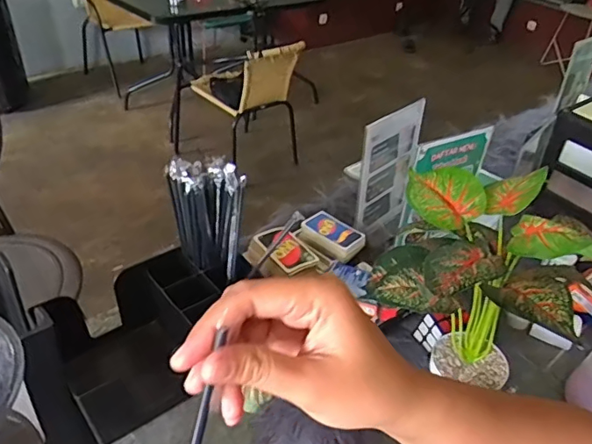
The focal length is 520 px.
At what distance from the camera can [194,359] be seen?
229 millimetres

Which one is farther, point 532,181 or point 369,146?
point 369,146

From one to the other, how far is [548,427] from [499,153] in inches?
35.32

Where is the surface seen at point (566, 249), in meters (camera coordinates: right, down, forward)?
(0.230, 0.024, 0.425)

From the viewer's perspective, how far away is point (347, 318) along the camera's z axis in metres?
0.251

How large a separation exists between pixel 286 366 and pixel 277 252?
0.473m

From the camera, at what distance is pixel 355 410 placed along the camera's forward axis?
0.245 meters

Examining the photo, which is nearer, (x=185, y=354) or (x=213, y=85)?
(x=185, y=354)

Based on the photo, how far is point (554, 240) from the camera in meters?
0.434

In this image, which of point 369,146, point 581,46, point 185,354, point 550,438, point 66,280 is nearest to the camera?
point 185,354

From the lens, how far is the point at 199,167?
1.970 ft

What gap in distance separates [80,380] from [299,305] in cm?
47.7

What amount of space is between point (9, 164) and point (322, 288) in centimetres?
263.5

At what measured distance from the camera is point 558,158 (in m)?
0.849

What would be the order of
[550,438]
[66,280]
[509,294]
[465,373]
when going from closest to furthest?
[550,438] < [509,294] < [465,373] < [66,280]

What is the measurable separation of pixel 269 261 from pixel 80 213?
2017 millimetres

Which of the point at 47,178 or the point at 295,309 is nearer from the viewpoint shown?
the point at 295,309

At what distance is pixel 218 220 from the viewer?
24.34 inches

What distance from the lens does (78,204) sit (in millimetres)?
2478

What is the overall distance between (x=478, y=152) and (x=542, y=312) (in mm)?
387

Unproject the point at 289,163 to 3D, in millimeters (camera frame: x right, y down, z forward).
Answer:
(-30, -315, 2834)

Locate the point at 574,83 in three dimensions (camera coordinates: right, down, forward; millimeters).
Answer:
(706, -350, 1274)

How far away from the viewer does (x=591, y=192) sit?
0.834 m
